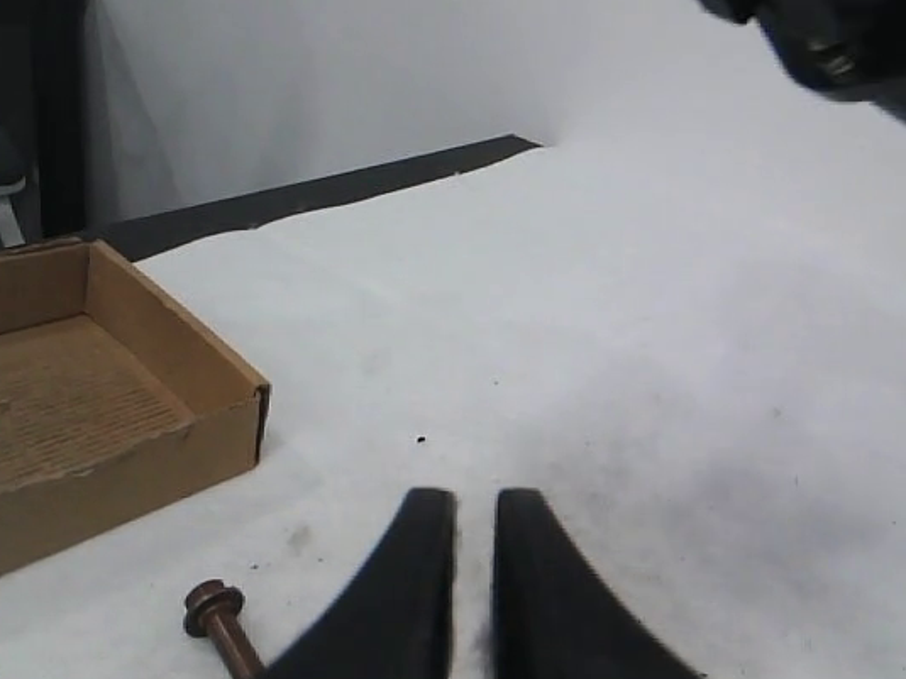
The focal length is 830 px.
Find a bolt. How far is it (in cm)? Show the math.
Position in the image: (212, 603)
Opposite edges: (205, 581), (232, 677)
Apparent span = √((232 − 205)² + (677 − 581)²) = 100 px
True span ≈ 3.3 cm
Distance = focal length × true span ÷ apparent span = 830 × 3.3 ÷ 100 = 27.4 cm
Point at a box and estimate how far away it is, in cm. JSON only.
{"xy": [83, 403], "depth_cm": 37.4}
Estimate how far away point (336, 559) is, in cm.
31.9
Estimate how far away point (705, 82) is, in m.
0.734
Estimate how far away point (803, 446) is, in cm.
43.5
